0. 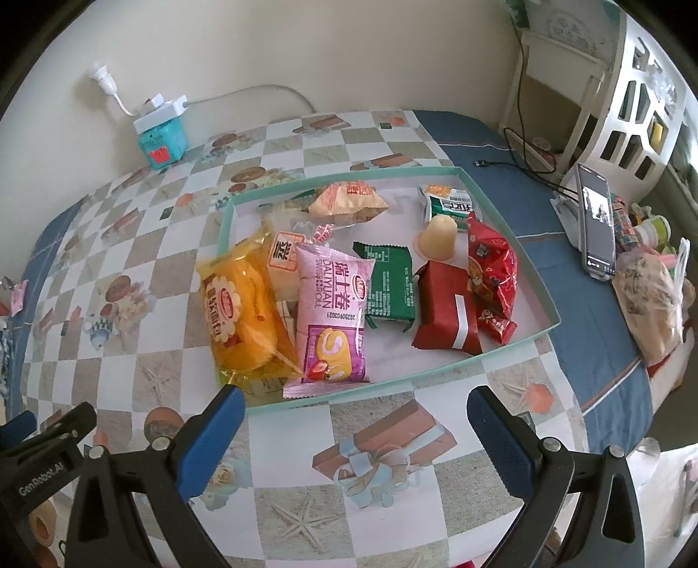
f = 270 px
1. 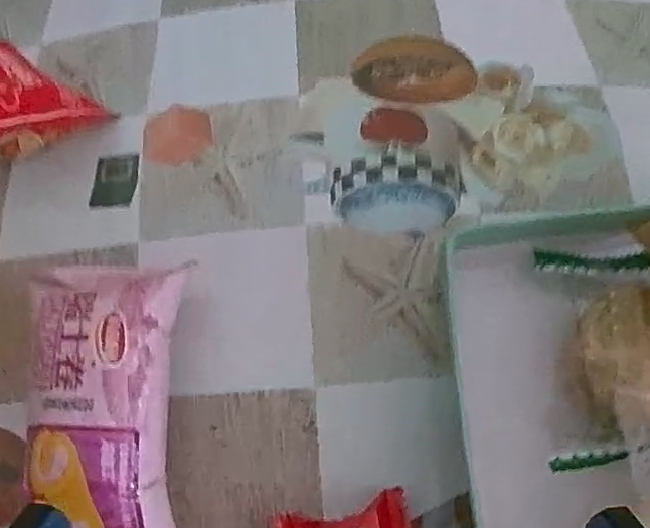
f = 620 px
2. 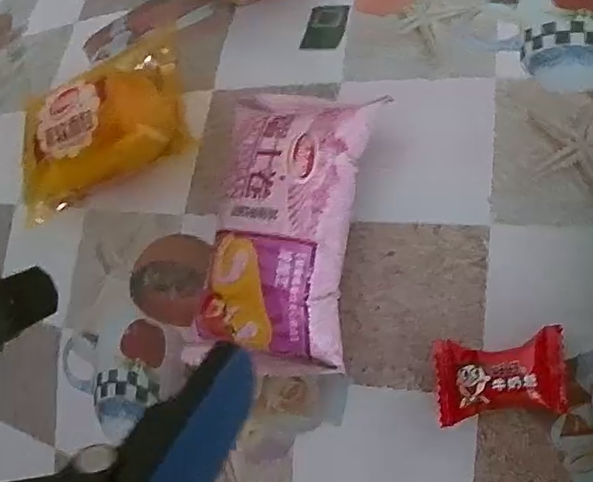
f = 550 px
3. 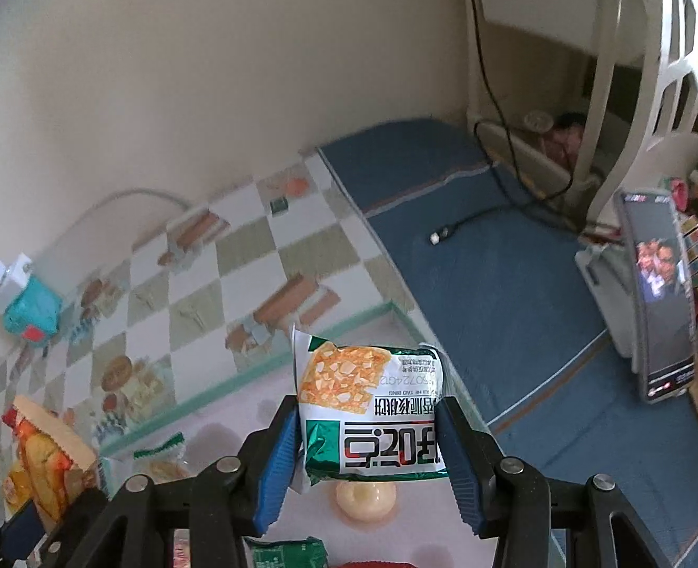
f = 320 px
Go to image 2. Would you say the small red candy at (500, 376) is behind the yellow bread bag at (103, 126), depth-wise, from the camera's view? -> no
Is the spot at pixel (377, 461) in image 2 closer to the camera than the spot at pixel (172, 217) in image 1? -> yes
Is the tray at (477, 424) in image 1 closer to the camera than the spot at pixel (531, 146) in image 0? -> yes
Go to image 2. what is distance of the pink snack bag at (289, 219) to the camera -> 0.178 m
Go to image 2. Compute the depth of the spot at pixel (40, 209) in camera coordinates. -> 0.256 m
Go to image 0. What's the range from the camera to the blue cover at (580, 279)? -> 0.250 m
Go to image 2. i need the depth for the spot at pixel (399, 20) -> 0.221 m
